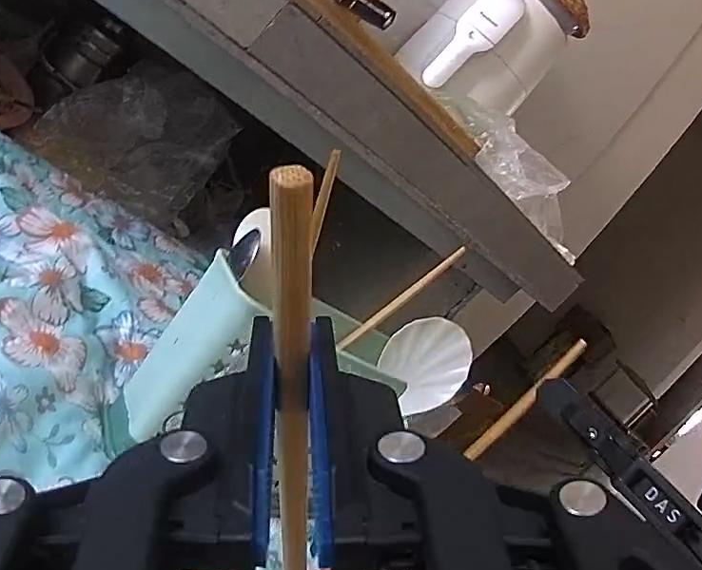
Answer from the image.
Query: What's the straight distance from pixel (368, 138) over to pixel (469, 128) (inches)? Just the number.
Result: 11.1
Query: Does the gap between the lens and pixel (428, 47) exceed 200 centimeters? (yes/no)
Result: no
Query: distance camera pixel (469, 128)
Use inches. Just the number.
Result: 30.6
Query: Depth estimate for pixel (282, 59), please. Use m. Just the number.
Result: 0.469
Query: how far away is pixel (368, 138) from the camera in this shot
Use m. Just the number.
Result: 0.549
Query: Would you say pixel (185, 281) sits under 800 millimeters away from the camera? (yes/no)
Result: yes
